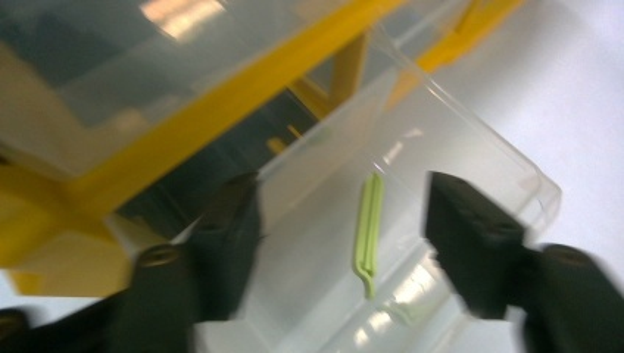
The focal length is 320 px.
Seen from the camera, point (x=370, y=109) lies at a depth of 14.7 centimetres.
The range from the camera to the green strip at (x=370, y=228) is 17.4 centimetres.
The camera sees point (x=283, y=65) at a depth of 10.3 centimetres.
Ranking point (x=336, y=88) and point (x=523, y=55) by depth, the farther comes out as point (x=523, y=55).
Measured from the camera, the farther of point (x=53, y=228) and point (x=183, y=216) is point (x=183, y=216).
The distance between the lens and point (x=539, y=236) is 20.7 centimetres.
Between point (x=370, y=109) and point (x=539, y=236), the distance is 15.3 centimetres.
